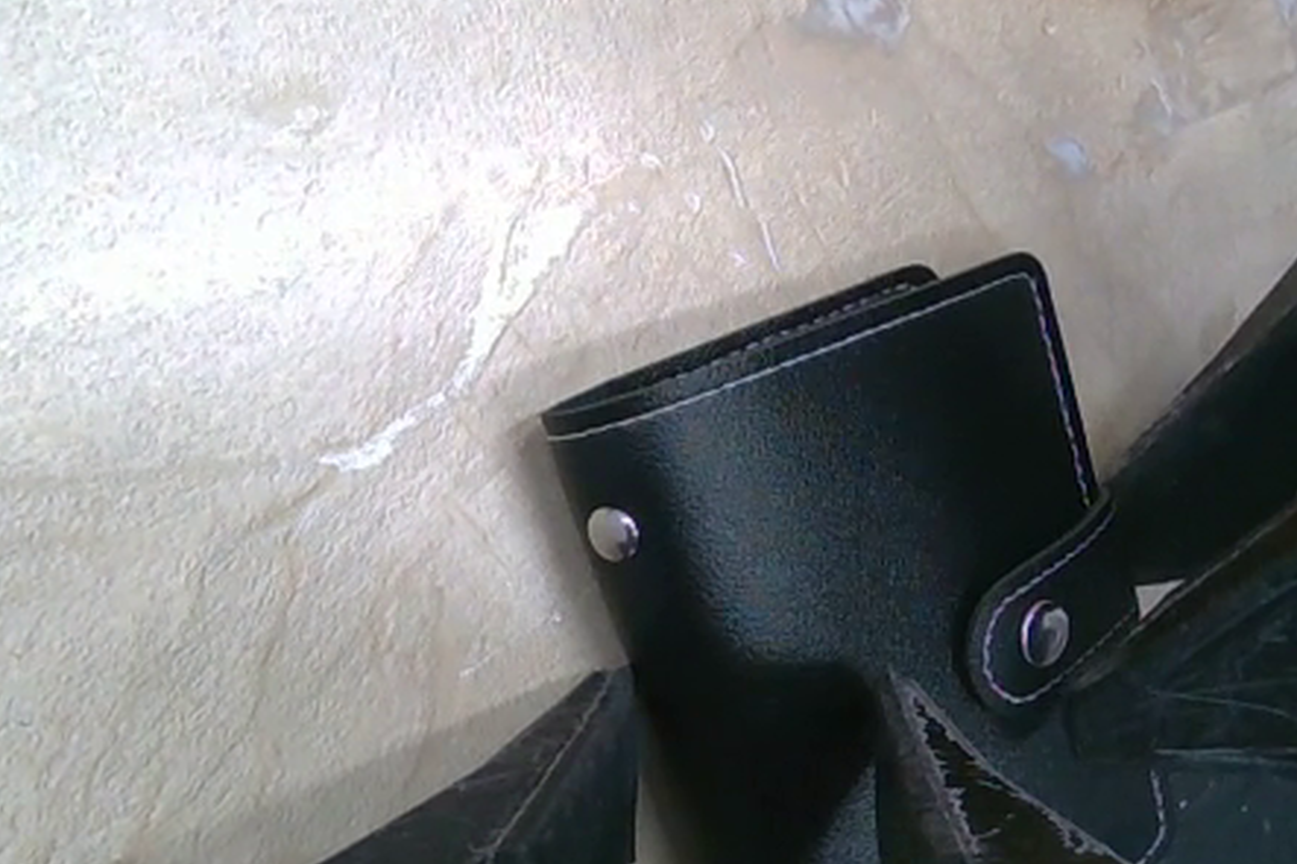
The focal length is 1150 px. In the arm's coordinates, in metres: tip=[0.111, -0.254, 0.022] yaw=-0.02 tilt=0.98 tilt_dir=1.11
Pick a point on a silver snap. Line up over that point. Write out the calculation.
Silver snap: at (1043, 625)
Going straight down, the gripper lands at: (749, 704)
Error right in the image ~ 0.045 m
Error up in the image ~ 0.009 m
Image right, in the arm's axes = (cos(yaw), sin(yaw)) = (cos(-0.02), sin(-0.02)) = (1.000, -0.020)
Image up, in the arm's axes = (-sin(yaw), cos(yaw)) = (0.020, 1.000)
Move = error right * image right + error up * image up = 0.045 * (1.000, -0.020) + 0.009 * (0.020, 1.000) = (0.045, 0.008) m
Goal = tip + move = (0.111, -0.254) + (0.045, 0.008) = (0.156, -0.246) m
Length of the move = sqrt(0.045**2 + 0.008**2) = 0.046 m
Lined up already (within 0.02 m)? 0.046 >= 0.02, so no
